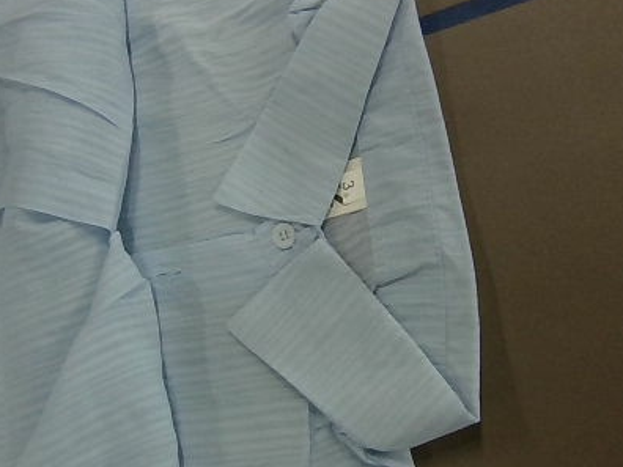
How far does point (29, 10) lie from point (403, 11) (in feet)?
0.747

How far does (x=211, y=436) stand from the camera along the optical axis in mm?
340

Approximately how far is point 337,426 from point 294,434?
2.1 centimetres

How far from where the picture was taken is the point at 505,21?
1.078ft

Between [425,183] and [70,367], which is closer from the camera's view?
[425,183]

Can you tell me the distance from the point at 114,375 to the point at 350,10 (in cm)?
21.3

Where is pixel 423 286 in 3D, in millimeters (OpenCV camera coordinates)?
(48, 23, 316)

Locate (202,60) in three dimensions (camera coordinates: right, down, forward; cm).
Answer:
(-5.8, -9.2, 38.4)

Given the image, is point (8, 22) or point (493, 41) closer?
point (493, 41)

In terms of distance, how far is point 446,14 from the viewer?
1.115 ft

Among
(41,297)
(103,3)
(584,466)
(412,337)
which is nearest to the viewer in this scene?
(584,466)

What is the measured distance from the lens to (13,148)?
0.397m

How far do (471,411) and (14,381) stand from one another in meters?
0.244

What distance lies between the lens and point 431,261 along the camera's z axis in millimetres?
316

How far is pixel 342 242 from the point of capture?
33.5cm

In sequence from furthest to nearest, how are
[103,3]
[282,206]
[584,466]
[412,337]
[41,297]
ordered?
[103,3]
[41,297]
[282,206]
[412,337]
[584,466]

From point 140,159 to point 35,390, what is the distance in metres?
0.136

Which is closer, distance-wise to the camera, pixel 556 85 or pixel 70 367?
pixel 556 85

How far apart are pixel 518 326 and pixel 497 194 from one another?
0.056m

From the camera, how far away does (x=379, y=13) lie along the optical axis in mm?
345

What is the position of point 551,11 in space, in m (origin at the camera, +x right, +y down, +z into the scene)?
(0.103, -0.096, 0.321)

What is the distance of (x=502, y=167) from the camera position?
31.5 cm

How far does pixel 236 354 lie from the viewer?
343mm
